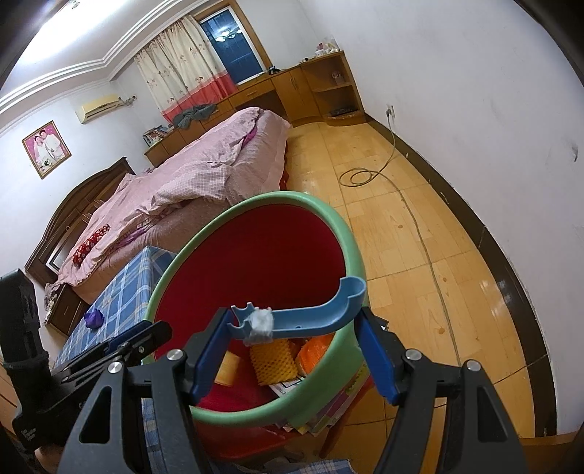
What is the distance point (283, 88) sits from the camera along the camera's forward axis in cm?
219.6

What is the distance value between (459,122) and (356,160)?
954 mm

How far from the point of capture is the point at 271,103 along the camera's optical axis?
249.4cm

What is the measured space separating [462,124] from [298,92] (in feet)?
7.604

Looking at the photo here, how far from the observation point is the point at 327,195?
1.280m

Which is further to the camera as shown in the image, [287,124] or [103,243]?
[287,124]

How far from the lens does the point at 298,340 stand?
0.368 m

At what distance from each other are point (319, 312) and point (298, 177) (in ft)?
5.164

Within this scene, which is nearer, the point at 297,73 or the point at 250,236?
the point at 250,236

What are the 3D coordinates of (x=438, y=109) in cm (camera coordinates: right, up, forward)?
(57.6, 57.0, 60.5)

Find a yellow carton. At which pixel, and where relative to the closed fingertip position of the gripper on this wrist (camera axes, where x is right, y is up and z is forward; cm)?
(230,368), offset (-9.4, -13.5, 16.5)

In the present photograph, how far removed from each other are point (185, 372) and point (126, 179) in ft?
10.388

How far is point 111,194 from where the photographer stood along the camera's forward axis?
6.710 feet

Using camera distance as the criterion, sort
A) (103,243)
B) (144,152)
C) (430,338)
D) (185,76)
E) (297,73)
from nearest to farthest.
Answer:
(430,338) < (103,243) < (297,73) < (185,76) < (144,152)

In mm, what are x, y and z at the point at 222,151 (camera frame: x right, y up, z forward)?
(-336, 493, 963)

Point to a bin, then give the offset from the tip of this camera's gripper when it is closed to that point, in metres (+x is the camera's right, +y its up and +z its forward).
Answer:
(329, 215), offset (0.030, 0.070, 0.062)

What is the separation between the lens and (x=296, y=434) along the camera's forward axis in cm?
29.5

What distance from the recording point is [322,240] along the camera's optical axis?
23.6 cm

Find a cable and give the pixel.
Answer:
[361, 175]

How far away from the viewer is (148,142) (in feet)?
9.321
